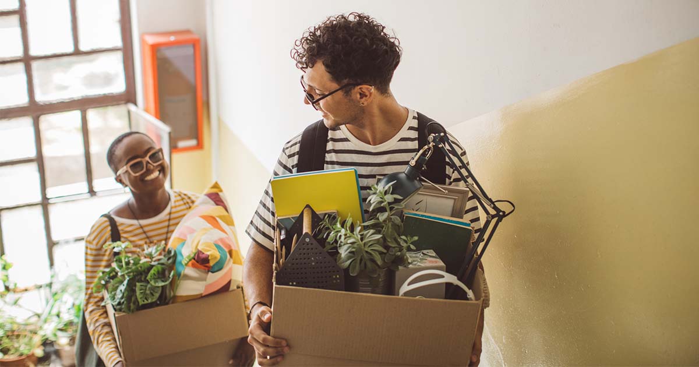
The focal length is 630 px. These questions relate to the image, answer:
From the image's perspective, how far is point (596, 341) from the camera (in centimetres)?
144

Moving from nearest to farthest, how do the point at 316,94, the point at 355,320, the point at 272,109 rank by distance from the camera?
the point at 355,320 < the point at 316,94 < the point at 272,109

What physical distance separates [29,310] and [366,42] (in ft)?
12.5

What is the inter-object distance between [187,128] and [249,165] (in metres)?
0.90

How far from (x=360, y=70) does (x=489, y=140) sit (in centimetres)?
50

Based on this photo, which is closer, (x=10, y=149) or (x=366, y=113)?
(x=366, y=113)

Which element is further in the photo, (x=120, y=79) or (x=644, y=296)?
(x=120, y=79)

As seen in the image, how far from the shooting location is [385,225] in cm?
125

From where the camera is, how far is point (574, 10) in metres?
1.43

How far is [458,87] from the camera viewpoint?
188 centimetres

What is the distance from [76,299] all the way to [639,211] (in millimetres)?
3971

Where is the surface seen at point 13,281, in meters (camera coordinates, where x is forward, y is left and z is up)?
(4.51, 2.39, -0.69)

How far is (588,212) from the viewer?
1.43m

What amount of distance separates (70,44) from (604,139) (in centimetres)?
415

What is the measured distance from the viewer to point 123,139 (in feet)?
8.24

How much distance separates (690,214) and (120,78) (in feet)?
14.5

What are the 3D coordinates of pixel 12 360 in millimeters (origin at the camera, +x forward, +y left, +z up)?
(4016, 2134, -1119)

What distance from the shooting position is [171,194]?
8.33 feet

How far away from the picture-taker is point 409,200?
1.42 metres

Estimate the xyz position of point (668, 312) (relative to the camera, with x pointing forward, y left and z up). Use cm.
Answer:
(125, -63, -25)

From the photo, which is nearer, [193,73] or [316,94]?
[316,94]

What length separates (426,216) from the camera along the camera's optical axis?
4.40ft

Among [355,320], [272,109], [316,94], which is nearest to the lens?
[355,320]
